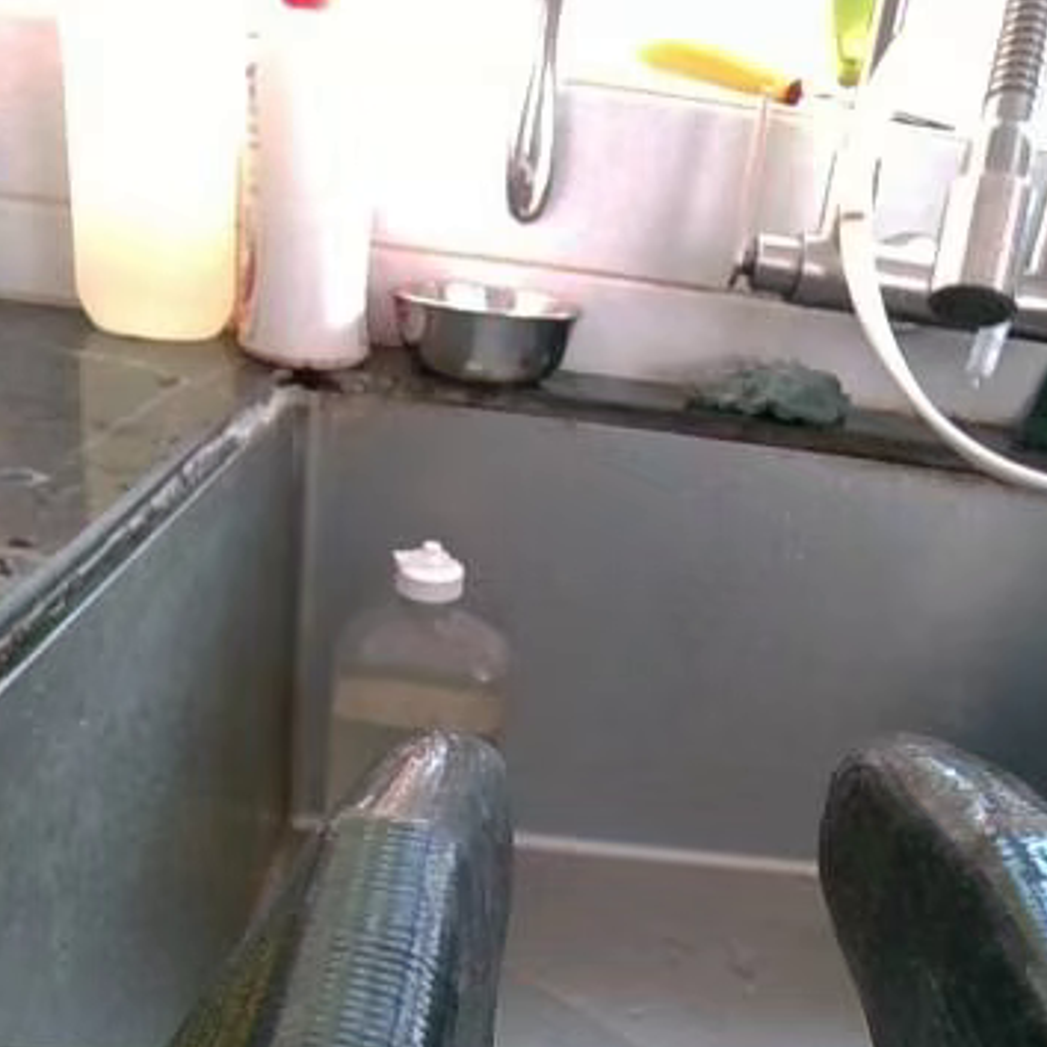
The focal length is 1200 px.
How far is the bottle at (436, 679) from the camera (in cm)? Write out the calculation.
Physical span ≈ 7.2 cm
Edges: (335, 672), (503, 684)
Span in pixels = √((503 − 335)² + (684 − 672)²) = 168 px
Distance from the camera = focal length × physical span ÷ span in pixels = 1200 × 7.2 ÷ 168 = 51.4 cm
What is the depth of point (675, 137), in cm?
53.1
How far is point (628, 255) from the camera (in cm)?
55.1
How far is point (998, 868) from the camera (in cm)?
7.2
